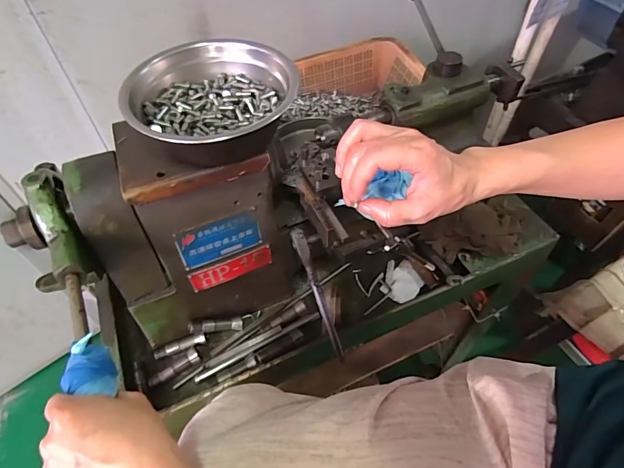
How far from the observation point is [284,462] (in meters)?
0.285

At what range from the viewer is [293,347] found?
0.560m

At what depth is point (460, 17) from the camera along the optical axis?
109.3 cm

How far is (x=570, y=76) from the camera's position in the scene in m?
0.957

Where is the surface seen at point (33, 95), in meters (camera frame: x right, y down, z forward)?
(-0.507, -0.252, 0.707)

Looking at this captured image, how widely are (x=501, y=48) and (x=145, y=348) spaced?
4.060 feet

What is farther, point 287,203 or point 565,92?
point 565,92

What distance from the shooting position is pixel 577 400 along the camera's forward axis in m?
0.343

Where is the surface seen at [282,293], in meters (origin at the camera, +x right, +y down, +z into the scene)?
(-0.046, 0.094, 0.618)

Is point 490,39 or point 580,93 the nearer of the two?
point 580,93

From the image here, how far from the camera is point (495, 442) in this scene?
1.032 feet

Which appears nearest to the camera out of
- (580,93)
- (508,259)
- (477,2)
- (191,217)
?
(191,217)

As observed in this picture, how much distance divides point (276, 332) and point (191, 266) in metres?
0.171

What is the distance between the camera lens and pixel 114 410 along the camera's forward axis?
279mm

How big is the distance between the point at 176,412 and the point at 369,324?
281mm

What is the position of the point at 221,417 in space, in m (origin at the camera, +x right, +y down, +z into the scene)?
(-0.084, 0.168, 0.362)

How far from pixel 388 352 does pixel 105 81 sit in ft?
2.996

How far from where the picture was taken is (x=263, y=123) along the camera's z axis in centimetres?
35.3

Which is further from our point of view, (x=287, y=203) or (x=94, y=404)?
(x=287, y=203)

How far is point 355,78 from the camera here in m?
0.858

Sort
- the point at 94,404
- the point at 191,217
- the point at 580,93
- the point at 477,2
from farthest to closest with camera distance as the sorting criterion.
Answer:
the point at 477,2
the point at 580,93
the point at 191,217
the point at 94,404

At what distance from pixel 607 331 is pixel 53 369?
4.786ft

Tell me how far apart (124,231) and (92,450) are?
229mm
